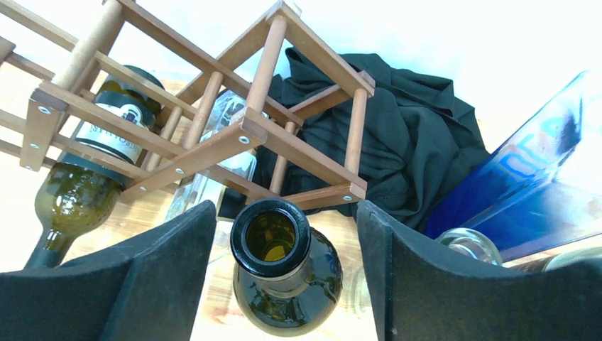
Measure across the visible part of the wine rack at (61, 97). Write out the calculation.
Actual size ≈ 26.7 cm
Opposite edges: (28, 103), (365, 105)
Apparent size = √((365 − 28)² + (105 − 103)²) = 337 px
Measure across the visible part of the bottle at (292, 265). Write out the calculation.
Actual size ≈ 7.0 cm
Opposite edges: (234, 269), (340, 263)
Apparent size = √((340 − 234)² + (269 − 263)²) = 106 px
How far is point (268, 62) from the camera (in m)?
0.223
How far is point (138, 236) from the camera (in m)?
0.099
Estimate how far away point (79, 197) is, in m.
0.329
